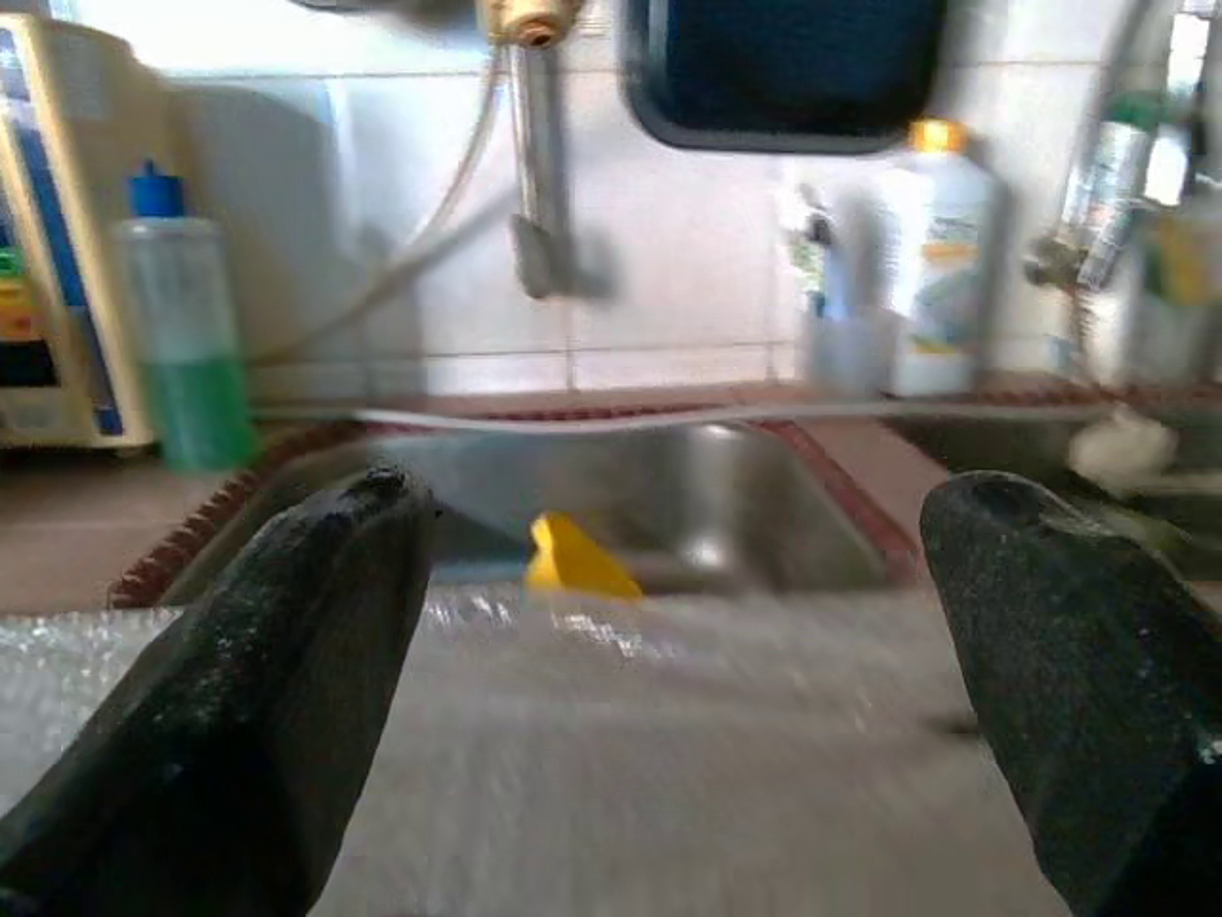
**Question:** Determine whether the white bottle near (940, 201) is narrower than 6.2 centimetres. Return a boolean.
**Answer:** False

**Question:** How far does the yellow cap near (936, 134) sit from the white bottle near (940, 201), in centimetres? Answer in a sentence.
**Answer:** The direct distance between the white bottle near (940, 201) and the yellow cap near (936, 134) works out to 5.9 centimetres.

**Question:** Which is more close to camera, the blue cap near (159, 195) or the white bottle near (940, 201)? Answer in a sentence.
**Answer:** Comparing the blue cap near (159, 195) and the white bottle near (940, 201), the smaller distance from the camera belongs to the blue cap.

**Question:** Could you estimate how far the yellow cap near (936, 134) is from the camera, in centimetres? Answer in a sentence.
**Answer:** The z-distance from the camera to the yellow cap near (936, 134) is 61.9 centimetres.

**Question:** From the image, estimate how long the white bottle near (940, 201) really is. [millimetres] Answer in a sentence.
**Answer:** Measured end to end, the white bottle near (940, 201) is approximately 223 millimetres.

